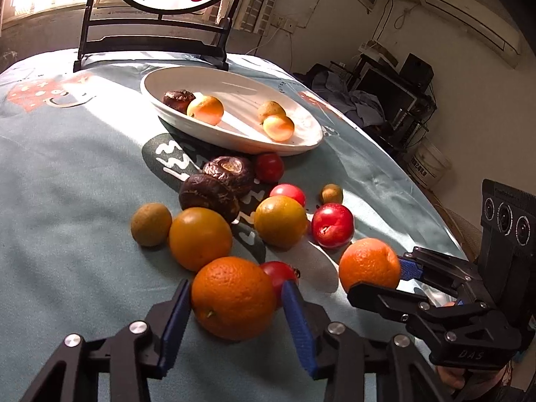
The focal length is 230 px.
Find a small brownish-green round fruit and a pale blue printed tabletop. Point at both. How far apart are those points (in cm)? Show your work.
Small brownish-green round fruit: at (150, 224), depth ≈ 13.0 cm
Pale blue printed tabletop: at (48, 198), depth ≈ 13.2 cm
Offset across the image ≈ 9.5 cm
Depth offset = 13.2 - 13.0 = 0.2 cm
Total distance = sqrt(offset across the image^2 + depth offset^2) = sqrt(9.5^2 + 0.2^2) = 9.5 cm
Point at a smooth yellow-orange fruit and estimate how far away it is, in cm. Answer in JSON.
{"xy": [199, 238], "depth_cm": 12.5}
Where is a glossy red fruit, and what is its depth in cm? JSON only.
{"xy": [332, 224], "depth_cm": 17.6}
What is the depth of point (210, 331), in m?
0.109
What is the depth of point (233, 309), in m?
0.099
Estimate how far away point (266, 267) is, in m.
0.136
